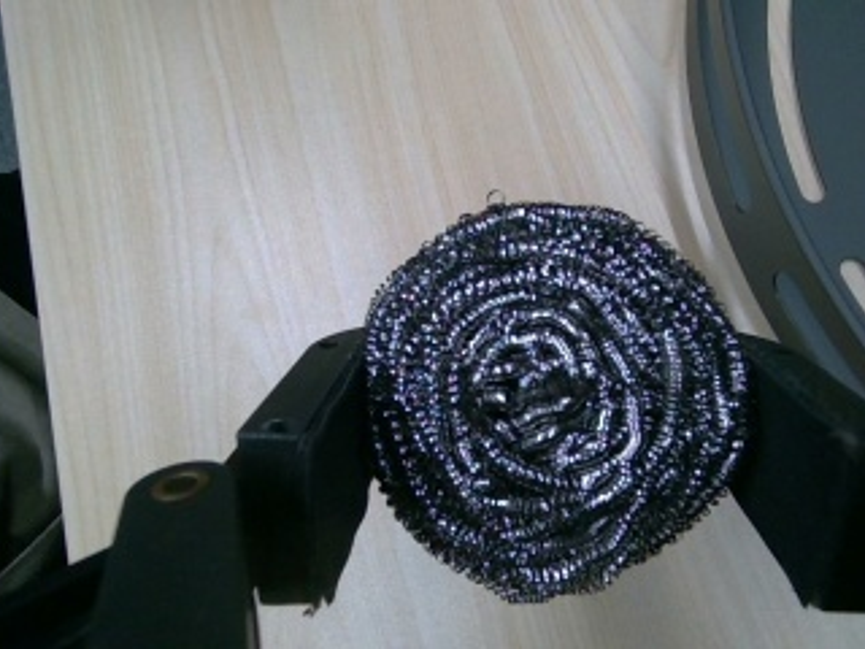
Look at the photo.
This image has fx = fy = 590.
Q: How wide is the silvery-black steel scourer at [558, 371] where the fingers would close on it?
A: 0.051 m.
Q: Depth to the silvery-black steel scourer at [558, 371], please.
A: 0.072 m.
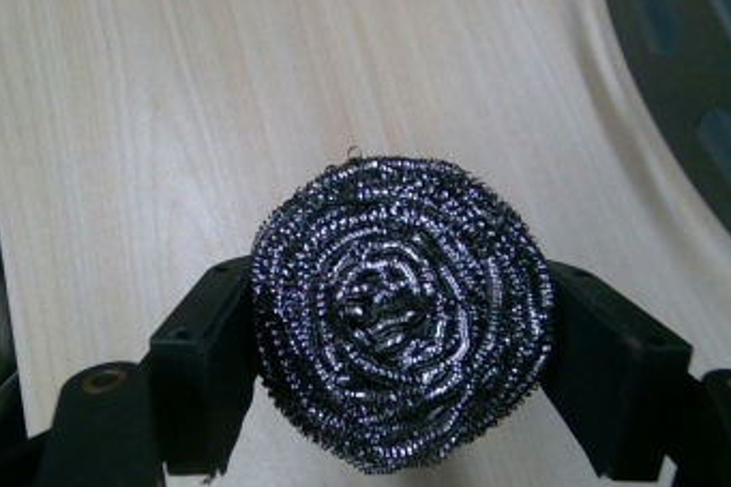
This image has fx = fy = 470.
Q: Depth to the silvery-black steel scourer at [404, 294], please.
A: 0.072 m.
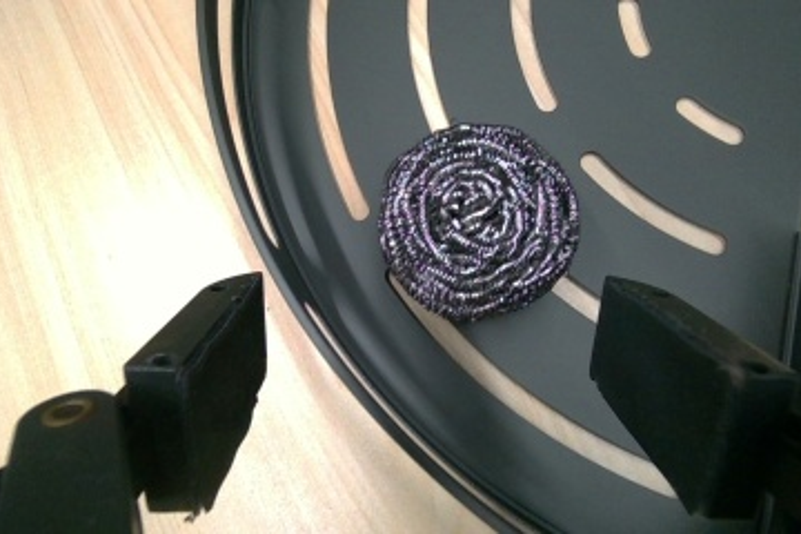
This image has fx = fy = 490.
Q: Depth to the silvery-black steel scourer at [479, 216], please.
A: 0.133 m.
